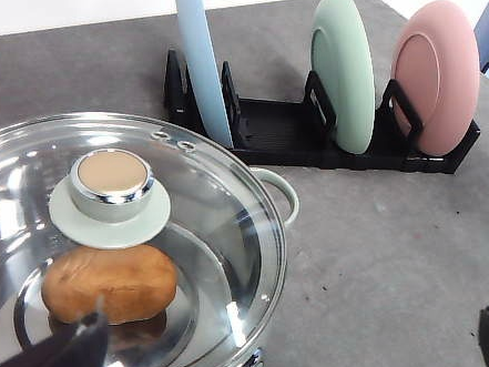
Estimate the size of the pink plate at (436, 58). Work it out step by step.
True span ~ 16.4 cm
Edge pixels: (417, 12), (463, 136)
Span in the image = sqrt((463 - 417)**2 + (136 - 12)**2) = 132 px
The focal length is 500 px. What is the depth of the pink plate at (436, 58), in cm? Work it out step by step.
Depth = focal length * true span / span in the image = 500 * 16.4 / 132 = 62.1 cm
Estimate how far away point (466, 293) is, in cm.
57.6
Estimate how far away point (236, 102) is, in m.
0.624
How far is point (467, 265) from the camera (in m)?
0.609
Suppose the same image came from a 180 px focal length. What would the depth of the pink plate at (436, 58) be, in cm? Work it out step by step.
Depth = focal length * true span / span in the image = 180 * 16.4 / 132 = 22.4 cm
